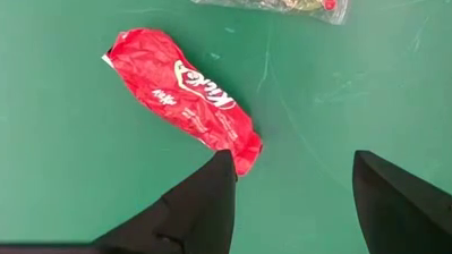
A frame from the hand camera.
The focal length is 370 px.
The true width of the red candy is 27 millimeters.
The photo places the red candy at a depth of 167 millimeters.
The longest side of the red candy is approximately 86 millimeters.
